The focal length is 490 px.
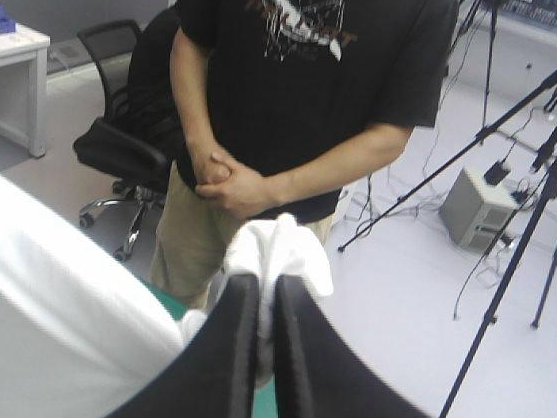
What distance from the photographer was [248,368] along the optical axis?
8.4 cm

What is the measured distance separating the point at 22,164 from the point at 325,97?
2.089 m

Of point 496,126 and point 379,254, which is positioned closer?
point 496,126

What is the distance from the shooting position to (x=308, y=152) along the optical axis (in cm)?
87.8

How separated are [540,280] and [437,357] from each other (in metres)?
0.901

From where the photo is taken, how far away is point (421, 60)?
2.501 feet

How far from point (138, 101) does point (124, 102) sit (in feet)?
0.206

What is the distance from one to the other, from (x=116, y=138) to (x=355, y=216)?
1.316 meters

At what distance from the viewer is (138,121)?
1955 millimetres

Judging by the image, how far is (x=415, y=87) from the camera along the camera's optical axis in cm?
78.2

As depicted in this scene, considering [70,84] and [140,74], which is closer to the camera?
[140,74]

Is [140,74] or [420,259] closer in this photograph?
[140,74]

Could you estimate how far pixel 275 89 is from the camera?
32.82 inches

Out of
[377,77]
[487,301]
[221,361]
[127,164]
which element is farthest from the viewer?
[487,301]

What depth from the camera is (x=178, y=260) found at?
117.1cm

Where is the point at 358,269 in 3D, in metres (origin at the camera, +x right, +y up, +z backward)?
(0.356, -0.268, -2.240)

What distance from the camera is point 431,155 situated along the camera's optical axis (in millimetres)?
3339

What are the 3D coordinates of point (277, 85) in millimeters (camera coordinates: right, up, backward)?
(-2, 210, -828)

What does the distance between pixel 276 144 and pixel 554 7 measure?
470.6 centimetres

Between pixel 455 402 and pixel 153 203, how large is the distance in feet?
4.625

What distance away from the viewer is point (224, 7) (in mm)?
828

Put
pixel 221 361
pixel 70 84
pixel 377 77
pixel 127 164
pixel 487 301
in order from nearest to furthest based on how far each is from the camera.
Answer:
1. pixel 221 361
2. pixel 377 77
3. pixel 127 164
4. pixel 487 301
5. pixel 70 84

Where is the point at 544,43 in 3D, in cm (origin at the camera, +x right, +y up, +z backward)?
(247.1, 154.4, -464.8)
